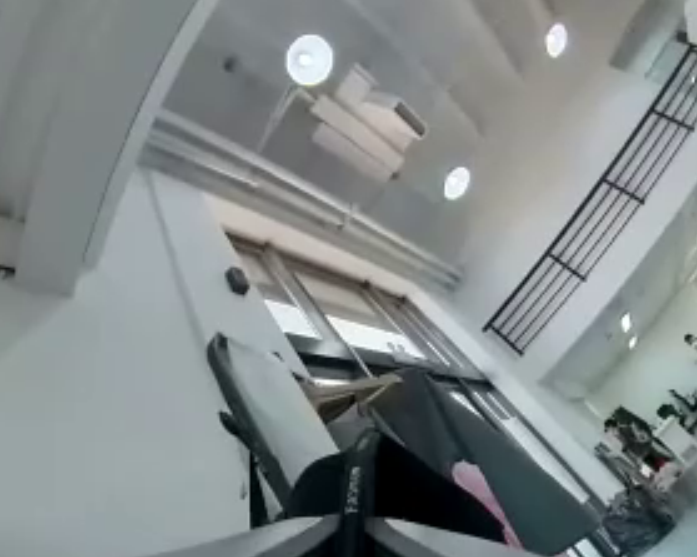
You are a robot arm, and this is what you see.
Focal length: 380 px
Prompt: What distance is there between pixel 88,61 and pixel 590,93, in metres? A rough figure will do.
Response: Around 7.38 metres.

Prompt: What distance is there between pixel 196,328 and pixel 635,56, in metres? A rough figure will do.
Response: Around 7.96 metres.

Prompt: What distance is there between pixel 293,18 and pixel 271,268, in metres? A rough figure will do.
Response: Around 3.05 metres.

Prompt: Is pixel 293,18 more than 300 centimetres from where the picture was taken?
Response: Yep.

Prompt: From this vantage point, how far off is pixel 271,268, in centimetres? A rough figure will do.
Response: Around 385 centimetres.

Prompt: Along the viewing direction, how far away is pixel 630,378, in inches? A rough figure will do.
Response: Around 238 inches.

